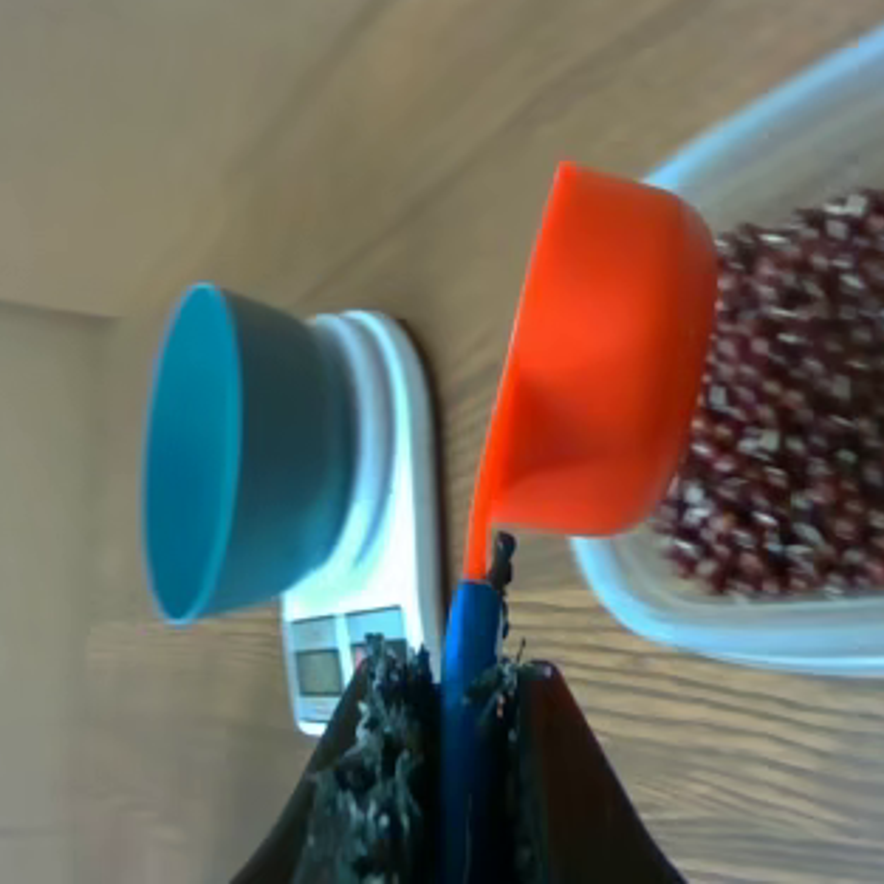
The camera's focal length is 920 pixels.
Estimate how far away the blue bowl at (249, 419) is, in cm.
42.0
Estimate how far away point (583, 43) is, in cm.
39.0
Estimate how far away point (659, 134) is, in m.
0.34
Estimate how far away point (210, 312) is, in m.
0.48
